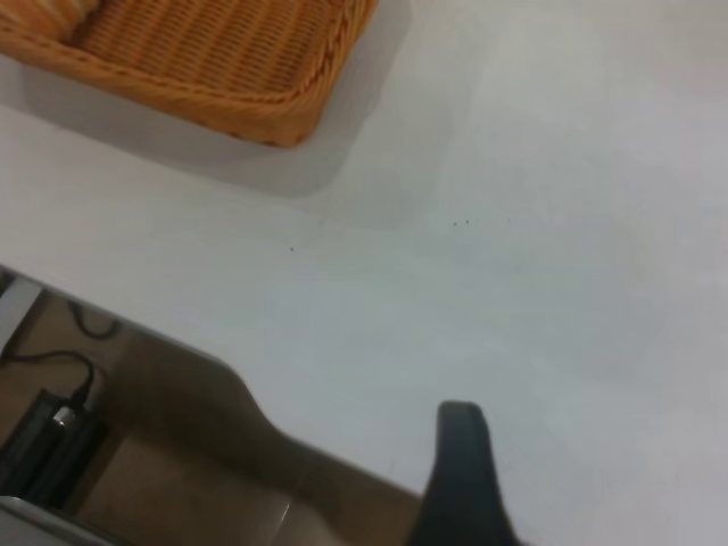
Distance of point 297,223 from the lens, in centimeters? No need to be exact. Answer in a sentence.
In this image, the depth of point 297,223 is roughly 46 cm.
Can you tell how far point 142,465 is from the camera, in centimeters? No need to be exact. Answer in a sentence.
Point 142,465 appears at a camera distance of 121 cm.
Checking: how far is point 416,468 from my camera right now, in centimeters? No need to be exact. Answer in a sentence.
Point 416,468 has a depth from the camera of 40 cm.
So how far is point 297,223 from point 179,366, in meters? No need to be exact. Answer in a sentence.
The straight-line distance between point 297,223 and point 179,366 is 0.88 m.
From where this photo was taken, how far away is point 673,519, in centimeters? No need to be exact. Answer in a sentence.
Looking through the camera, point 673,519 is about 40 cm away.
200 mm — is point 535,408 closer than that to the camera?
no
